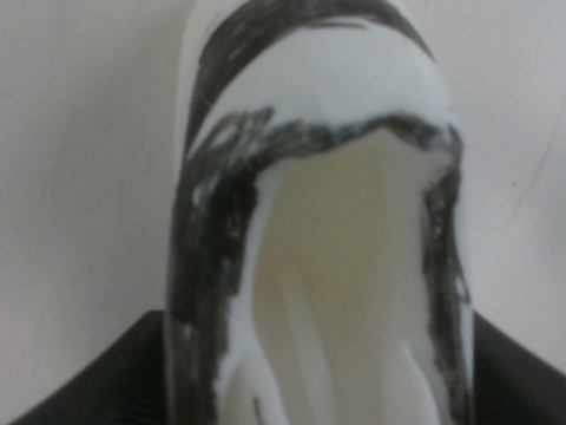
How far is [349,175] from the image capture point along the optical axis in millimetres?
77

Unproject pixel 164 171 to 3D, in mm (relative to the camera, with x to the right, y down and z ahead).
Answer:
(-26, -9, 116)

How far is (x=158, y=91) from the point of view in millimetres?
109

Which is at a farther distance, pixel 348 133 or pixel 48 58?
pixel 48 58

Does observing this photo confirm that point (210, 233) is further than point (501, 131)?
No

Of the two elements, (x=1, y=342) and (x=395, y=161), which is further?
(x=1, y=342)

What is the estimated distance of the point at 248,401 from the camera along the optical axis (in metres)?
0.075

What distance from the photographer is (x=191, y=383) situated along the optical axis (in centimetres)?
7.4

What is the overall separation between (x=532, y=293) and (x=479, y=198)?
0.124ft

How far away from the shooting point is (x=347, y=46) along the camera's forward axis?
0.070m

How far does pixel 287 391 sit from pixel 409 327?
0.84 inches

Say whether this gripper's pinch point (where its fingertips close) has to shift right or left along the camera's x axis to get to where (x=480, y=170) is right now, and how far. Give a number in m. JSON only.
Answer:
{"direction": "right", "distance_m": 0.043}

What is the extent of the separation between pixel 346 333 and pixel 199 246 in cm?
2.8

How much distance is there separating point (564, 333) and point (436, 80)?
0.094 m

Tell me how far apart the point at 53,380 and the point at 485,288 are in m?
0.120

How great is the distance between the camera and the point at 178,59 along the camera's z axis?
10.6 centimetres

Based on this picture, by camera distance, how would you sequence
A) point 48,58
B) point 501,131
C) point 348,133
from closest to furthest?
point 348,133 → point 48,58 → point 501,131

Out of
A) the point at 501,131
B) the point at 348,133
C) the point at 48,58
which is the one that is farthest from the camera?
the point at 501,131

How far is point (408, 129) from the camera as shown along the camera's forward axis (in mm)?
70

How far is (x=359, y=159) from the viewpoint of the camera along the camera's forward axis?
7.4cm

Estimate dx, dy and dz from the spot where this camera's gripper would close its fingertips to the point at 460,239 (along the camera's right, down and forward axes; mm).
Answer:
(40, -24, 19)

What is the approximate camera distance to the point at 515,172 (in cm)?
13.4

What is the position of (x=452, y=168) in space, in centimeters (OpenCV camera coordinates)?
(4.0, -1.1, 12.6)

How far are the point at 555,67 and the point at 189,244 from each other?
0.099 meters

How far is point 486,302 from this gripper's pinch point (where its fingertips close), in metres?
0.062

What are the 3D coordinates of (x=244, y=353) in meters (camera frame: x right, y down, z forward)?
(-0.005, 0.019, 0.074)

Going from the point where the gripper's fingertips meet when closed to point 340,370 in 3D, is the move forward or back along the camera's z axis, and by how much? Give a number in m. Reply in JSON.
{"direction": "back", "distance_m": 0.036}
